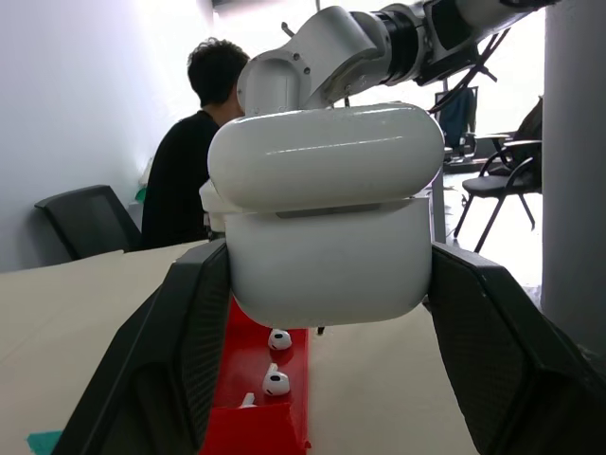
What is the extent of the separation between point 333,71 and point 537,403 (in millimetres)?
272

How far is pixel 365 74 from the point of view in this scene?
1.031ft

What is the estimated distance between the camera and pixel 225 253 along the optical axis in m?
0.09

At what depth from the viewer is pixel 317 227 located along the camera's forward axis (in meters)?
0.09

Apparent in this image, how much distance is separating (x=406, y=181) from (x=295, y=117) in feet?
0.09

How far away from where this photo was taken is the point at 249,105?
1.029 ft

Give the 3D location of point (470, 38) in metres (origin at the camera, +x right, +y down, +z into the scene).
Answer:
(0.142, -0.162, 0.312)

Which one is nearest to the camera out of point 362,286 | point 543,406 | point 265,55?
point 543,406

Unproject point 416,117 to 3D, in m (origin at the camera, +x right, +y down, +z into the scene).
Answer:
(0.025, -0.024, 0.081)

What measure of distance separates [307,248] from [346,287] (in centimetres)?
1.3

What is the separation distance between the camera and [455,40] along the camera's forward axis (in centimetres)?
31.6

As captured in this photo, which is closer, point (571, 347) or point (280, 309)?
point (571, 347)

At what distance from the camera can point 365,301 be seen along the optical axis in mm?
89

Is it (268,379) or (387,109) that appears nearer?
(387,109)

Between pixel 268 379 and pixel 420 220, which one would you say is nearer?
pixel 420 220

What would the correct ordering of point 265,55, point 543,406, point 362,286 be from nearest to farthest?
point 543,406 → point 362,286 → point 265,55

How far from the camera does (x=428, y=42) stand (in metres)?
0.33

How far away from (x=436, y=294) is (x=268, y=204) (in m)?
0.05

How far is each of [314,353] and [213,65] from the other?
906 millimetres

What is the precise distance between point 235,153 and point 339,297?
4.1cm

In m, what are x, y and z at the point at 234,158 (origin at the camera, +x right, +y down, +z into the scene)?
(-0.015, -0.015, 0.081)

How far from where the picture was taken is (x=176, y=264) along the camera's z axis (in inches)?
3.17

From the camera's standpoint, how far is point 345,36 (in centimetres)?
28.1
